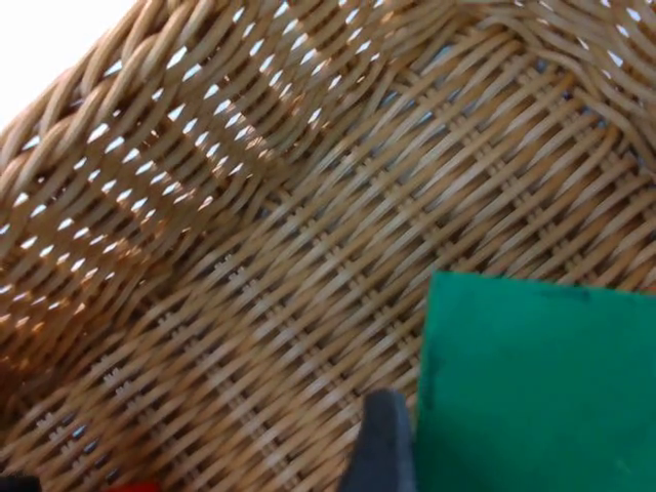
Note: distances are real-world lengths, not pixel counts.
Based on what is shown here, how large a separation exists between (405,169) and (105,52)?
82mm

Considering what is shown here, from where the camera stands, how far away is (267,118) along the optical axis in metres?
0.166

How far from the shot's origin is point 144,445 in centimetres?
18.3

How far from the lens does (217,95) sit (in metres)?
0.152

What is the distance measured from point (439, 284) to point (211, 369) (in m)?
0.085

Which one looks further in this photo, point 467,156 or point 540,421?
point 467,156

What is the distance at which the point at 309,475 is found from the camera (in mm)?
173

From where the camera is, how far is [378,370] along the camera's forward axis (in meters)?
0.172

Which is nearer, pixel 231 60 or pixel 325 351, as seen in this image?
pixel 231 60

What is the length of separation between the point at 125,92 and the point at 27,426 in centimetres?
11.0

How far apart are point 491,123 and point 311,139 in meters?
0.050

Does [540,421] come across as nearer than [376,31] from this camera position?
Yes

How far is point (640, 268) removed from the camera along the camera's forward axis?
0.537 ft

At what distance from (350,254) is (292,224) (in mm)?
19

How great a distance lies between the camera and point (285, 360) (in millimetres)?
177

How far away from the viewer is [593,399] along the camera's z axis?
0.112 metres

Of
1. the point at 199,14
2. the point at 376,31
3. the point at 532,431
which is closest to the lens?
the point at 532,431

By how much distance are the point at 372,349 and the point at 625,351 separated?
73 mm

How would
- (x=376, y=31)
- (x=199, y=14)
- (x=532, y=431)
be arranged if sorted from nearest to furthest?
(x=532, y=431), (x=199, y=14), (x=376, y=31)

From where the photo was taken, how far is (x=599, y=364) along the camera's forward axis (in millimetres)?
113

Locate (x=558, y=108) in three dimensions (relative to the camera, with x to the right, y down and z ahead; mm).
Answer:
(62, -42, 169)

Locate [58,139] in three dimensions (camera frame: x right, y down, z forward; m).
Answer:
(-0.059, -0.027, 0.138)

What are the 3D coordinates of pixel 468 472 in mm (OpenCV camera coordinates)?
(25, 37, 111)
